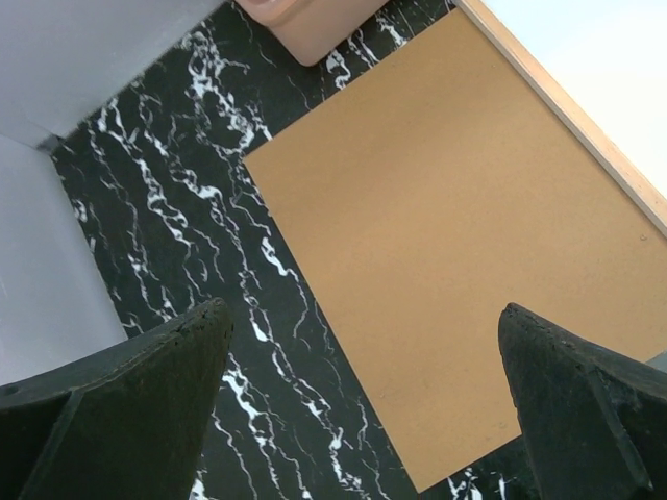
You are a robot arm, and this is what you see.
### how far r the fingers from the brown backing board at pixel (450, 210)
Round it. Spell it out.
Thirty-two centimetres

